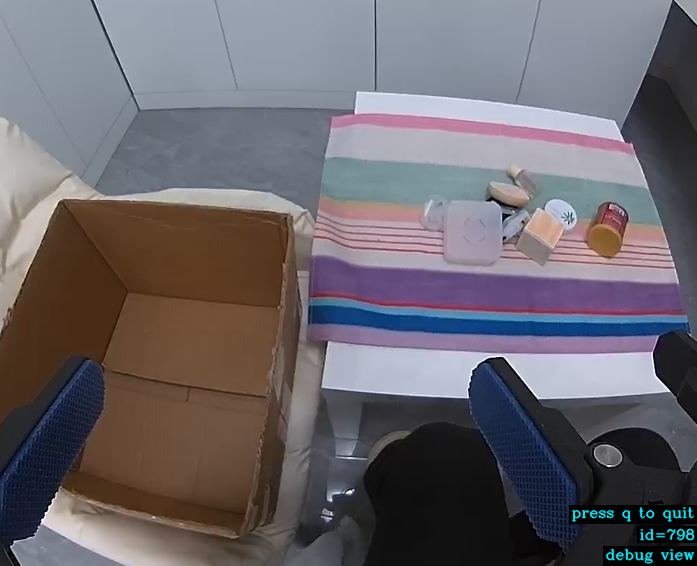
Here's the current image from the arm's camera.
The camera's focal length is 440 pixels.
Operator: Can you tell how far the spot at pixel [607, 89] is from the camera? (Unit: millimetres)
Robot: 1159
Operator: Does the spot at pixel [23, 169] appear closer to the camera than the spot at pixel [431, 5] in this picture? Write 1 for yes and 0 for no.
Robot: 1
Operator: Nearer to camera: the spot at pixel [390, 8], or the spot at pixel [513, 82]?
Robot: spot at pixel [390, 8]
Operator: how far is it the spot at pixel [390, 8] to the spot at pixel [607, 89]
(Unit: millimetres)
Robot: 766
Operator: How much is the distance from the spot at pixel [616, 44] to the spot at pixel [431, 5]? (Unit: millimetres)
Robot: 604
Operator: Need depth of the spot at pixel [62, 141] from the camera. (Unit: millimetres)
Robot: 1051
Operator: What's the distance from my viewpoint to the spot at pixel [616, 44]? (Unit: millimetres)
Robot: 1003
